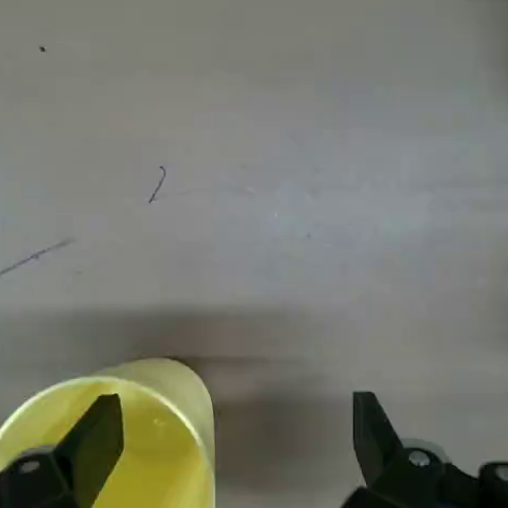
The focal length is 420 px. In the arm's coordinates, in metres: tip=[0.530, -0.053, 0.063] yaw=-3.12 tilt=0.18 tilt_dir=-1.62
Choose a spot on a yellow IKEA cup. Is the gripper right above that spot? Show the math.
Yellow IKEA cup: pixel (166, 465)
Spot straight below the gripper: (246, 366)
Offset right in the picture ≈ -0.038 m
Offset up in the picture ≈ -0.043 m
Picture right, in the arm's axes = (cos(yaw), sin(yaw)) = (cos(-3.12), sin(-3.12)) = (-1.000, -0.022)
Picture up, in the arm's axes = (-sin(yaw), cos(yaw)) = (0.022, -1.000)
Move = offset right × picture right + offset up × picture up = -0.038 × (-1.000, -0.022) + (-0.043) × (0.022, -1.000) = (0.037, 0.044) m
Goal = tip + move = (0.530, -0.053) + (0.037, 0.044) = (0.567, -0.009) m
Length of the move = √(0.037² + 0.044²) = 0.057 m
Lined up (within 0.02 m)? 0.057 ≥ 0.02, so no
